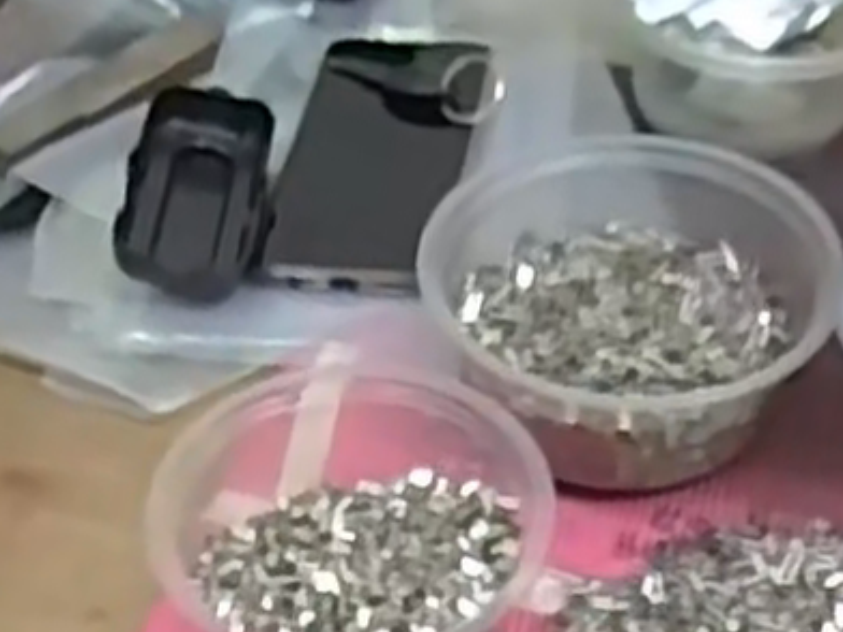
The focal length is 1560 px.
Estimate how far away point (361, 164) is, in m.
0.638
